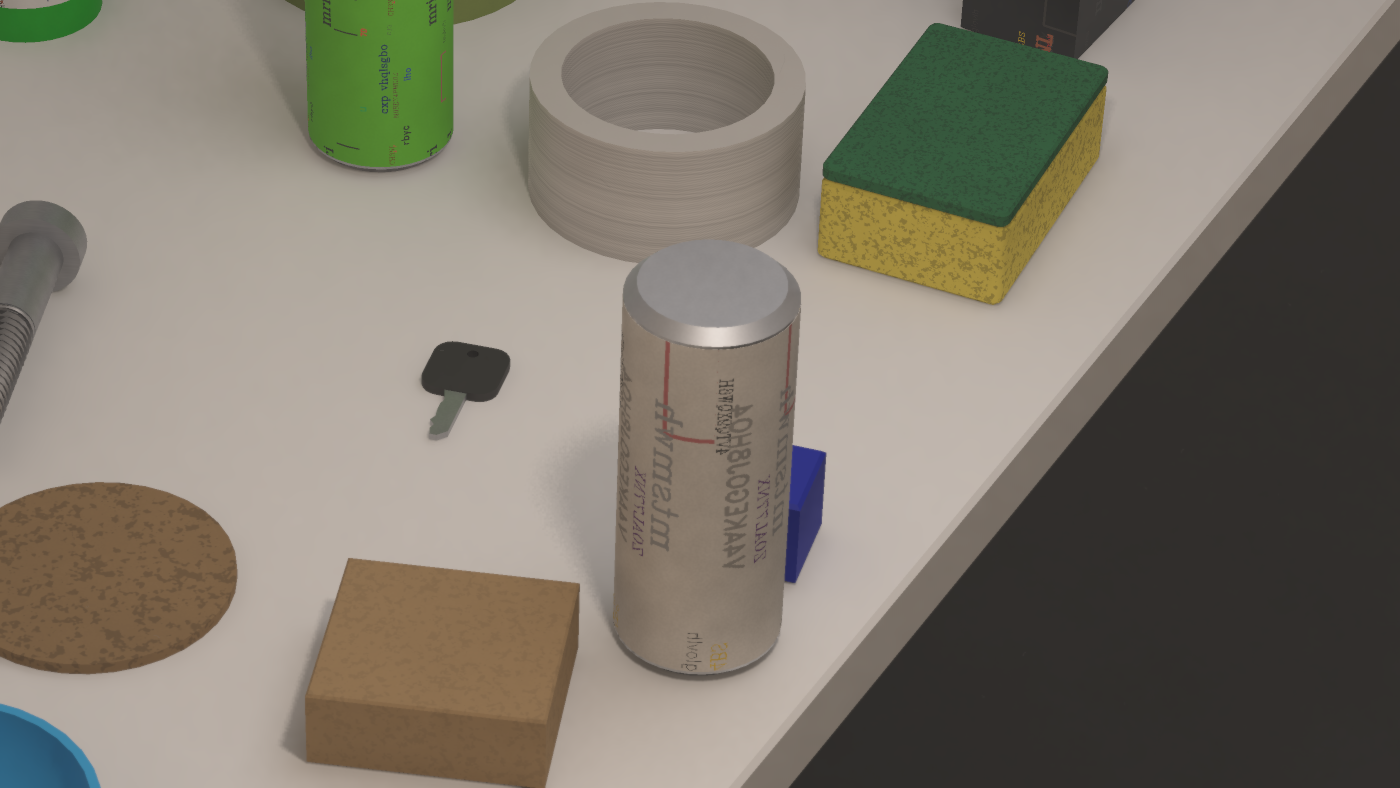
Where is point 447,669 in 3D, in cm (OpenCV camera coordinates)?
(-7.6, 8.3, 126.1)

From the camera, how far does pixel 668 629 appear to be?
50.78 inches

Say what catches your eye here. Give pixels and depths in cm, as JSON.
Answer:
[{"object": "key", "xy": [462, 380], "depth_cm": 141.6}]

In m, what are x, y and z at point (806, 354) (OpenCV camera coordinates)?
(0.037, -0.014, 1.441)

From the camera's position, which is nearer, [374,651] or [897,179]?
[374,651]

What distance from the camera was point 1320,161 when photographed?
323.8cm

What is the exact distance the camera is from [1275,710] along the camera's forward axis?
272.2 centimetres

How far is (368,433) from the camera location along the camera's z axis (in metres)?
1.397

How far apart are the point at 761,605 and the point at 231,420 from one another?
21.3cm

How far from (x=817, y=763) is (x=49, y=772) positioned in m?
1.468

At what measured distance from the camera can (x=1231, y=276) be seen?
3111 mm

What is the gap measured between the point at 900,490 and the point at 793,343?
6.00 inches

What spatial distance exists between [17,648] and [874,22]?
476 millimetres

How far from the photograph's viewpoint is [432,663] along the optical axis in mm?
1263

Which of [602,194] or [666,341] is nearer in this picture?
[666,341]

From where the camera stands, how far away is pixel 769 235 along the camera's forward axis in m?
1.494

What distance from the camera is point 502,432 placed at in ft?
4.592
